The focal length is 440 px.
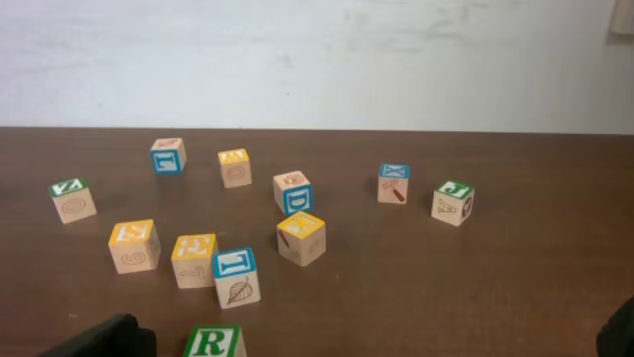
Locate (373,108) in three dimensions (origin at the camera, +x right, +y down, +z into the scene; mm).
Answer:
(81, -97, 611)

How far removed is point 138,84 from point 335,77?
27.0 centimetres

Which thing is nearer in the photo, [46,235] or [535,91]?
[46,235]

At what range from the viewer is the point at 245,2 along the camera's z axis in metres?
0.556

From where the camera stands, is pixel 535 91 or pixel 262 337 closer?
pixel 262 337

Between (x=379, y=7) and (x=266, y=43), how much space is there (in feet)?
0.497

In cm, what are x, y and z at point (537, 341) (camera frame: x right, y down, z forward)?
(15.5, 11.5, 29.3)

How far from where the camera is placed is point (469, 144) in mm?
581

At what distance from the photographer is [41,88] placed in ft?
2.094

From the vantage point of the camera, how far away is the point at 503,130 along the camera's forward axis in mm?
610

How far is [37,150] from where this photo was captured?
1.952 feet

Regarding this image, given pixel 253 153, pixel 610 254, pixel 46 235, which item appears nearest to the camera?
pixel 610 254

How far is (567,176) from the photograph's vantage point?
495 millimetres

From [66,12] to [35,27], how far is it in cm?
4.9

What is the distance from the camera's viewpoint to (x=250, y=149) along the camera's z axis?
0.581 metres

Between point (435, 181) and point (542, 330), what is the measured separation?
0.219 m

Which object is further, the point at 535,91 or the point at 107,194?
the point at 535,91

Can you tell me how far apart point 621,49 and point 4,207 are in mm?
748

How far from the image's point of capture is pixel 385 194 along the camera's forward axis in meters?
0.451

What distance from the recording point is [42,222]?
45.0 centimetres

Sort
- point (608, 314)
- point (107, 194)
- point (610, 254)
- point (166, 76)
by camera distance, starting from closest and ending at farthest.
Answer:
point (608, 314)
point (610, 254)
point (107, 194)
point (166, 76)

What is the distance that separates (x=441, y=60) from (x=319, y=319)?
0.393 meters

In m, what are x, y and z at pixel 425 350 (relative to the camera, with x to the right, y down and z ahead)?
(0.074, 0.118, 0.293)
